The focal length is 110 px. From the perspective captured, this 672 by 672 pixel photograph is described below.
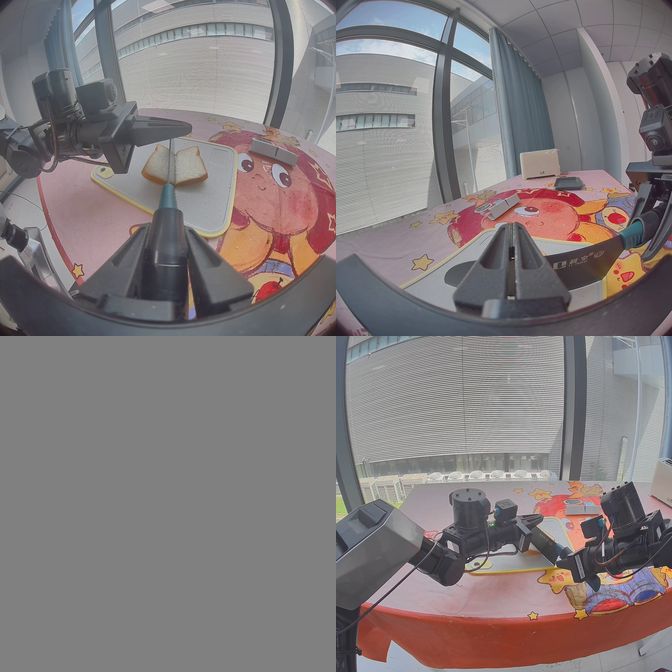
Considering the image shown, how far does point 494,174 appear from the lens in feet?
3.944

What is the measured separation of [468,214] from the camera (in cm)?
28.9

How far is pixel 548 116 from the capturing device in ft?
8.007

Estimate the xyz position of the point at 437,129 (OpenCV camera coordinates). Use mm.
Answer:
(-451, -261, 692)

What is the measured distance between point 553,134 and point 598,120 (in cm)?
108.5

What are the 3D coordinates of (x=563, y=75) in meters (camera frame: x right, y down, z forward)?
(1.419, -2.248, 2.086)

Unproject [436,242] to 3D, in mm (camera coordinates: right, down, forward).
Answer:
(-125, 138, 172)

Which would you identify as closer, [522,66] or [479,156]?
[479,156]

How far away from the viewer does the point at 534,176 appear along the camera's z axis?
24.91 inches

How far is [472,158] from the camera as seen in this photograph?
984mm

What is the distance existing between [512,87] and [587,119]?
2000 mm

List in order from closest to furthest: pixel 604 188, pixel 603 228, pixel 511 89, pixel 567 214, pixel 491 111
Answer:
pixel 603 228, pixel 567 214, pixel 604 188, pixel 511 89, pixel 491 111

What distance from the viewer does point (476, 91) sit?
1.038 m

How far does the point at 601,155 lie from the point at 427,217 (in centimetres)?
292.3

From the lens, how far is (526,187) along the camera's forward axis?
0.488 metres

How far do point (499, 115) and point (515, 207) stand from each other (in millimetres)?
960

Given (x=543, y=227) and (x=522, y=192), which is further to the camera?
(x=522, y=192)

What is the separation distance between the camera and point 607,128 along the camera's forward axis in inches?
57.96

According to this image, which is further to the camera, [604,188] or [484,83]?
[484,83]

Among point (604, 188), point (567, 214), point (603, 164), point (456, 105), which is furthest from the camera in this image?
point (603, 164)

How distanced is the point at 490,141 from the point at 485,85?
678 mm

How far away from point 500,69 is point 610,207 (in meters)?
1.445

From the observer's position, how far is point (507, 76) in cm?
106.0
